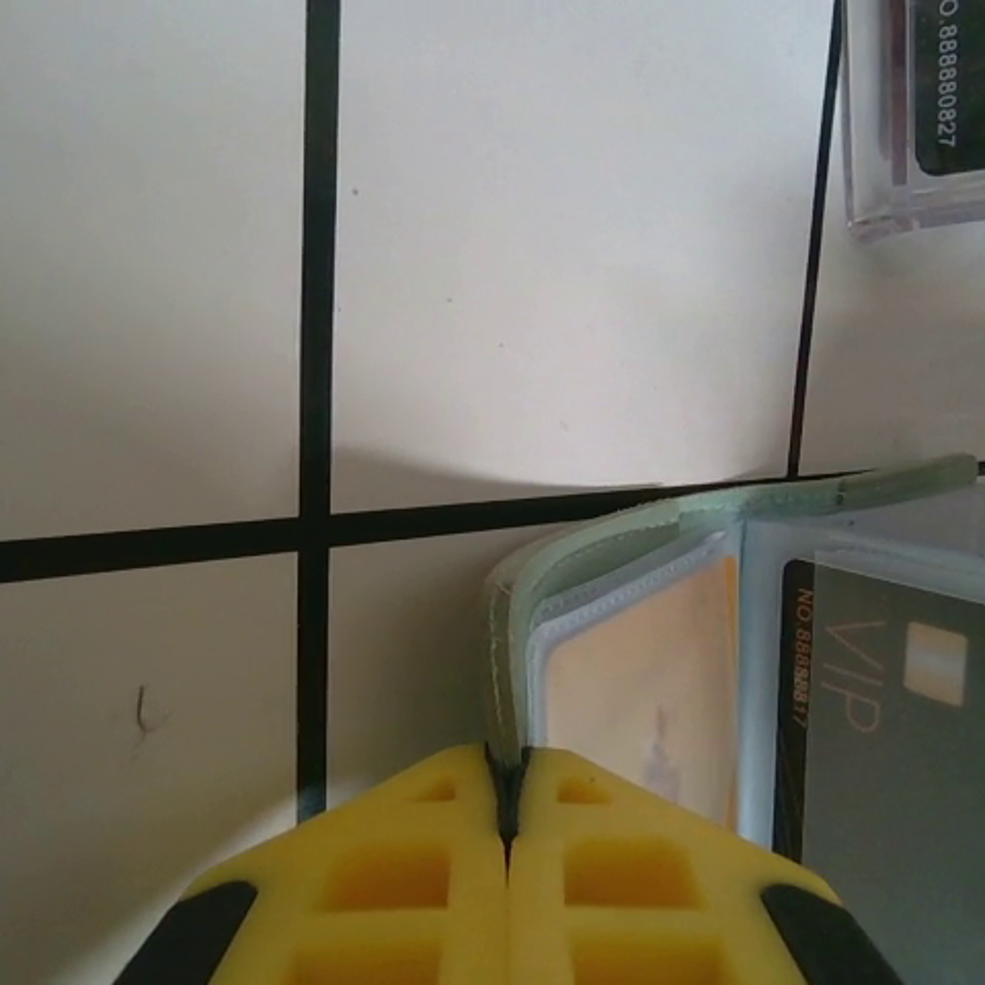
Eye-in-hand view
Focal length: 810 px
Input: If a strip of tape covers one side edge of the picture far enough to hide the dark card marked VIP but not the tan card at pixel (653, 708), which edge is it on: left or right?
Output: Right
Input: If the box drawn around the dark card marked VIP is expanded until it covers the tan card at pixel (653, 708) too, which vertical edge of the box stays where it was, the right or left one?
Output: Right
